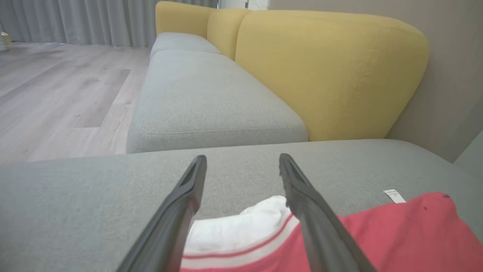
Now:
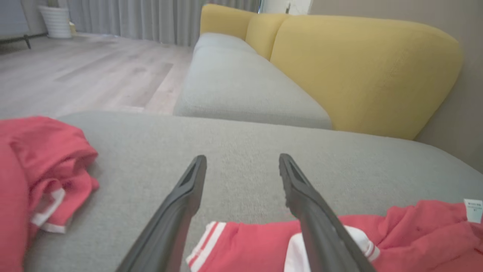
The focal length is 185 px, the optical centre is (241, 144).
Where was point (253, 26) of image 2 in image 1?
[213, 23]
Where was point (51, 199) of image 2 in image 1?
out of view
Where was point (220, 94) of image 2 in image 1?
[181, 113]
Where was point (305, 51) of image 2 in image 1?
[270, 50]
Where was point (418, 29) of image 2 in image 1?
[386, 25]
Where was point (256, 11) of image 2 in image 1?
[214, 6]
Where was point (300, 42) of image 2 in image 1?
[264, 41]
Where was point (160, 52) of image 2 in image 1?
[115, 57]
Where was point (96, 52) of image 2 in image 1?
[38, 65]
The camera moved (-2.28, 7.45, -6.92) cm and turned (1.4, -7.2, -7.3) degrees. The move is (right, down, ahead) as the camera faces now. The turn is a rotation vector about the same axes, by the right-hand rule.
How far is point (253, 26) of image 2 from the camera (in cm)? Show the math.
Same point in image 1: (213, 23)
Lens distortion: small
Without the rotation = (213, 23) rotated by (-1.4, 7.2, 7.3) degrees = (252, 29)
Parallax in y = 29 - 26 = 3 px, too small to triangulate
Depth ≈ 212.7 cm
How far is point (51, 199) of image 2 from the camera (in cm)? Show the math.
Same point in image 1: out of view, so can't triangulate
Depth ≈ 17.7 cm
